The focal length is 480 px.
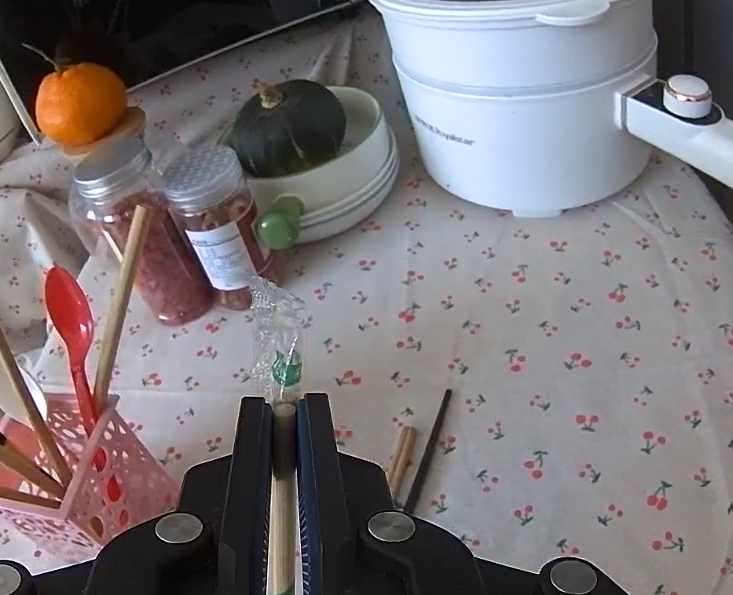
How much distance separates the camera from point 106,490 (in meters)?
0.27

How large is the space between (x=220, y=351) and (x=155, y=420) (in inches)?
2.88

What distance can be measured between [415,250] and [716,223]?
252mm

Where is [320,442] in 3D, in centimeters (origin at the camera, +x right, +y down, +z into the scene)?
(-0.8, 2.7, 10.4)

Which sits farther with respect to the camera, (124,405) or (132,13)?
(132,13)

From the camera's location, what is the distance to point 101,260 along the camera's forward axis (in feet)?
1.77

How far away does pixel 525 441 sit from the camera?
1.076 feet

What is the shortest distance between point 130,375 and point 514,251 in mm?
313

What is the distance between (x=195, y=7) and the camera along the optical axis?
528 mm

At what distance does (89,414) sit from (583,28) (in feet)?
1.22

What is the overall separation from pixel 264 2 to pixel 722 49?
1.549 ft

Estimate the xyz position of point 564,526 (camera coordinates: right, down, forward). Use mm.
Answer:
(109, 123, 284)

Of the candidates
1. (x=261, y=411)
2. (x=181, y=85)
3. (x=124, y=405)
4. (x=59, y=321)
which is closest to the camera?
(x=261, y=411)

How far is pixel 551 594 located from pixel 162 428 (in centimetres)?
36.1

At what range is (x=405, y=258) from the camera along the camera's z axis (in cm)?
45.9

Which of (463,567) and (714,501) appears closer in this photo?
(463,567)

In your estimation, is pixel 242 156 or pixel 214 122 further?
pixel 214 122

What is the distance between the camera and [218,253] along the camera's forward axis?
0.41m

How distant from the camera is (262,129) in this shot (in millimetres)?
457

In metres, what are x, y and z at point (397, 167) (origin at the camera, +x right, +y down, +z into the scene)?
(0.029, -0.113, 0.501)

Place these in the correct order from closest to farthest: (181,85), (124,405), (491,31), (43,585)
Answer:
1. (43,585)
2. (491,31)
3. (124,405)
4. (181,85)

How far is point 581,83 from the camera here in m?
0.36

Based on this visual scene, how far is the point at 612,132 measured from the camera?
391 millimetres
